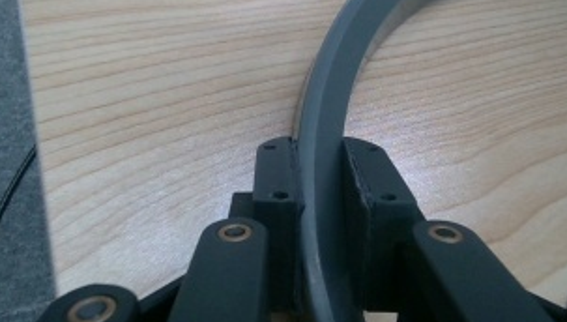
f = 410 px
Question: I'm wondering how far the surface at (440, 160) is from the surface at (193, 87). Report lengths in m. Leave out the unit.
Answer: 0.08

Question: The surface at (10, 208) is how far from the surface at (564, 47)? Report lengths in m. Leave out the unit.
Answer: 0.82

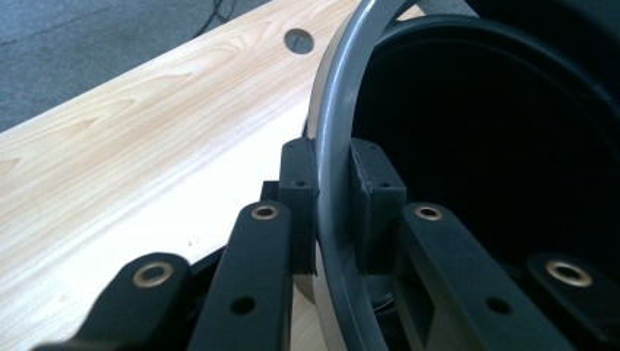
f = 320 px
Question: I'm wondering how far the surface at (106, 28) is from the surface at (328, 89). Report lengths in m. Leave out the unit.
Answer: 1.34

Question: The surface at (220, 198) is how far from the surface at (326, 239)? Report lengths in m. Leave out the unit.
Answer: 0.34

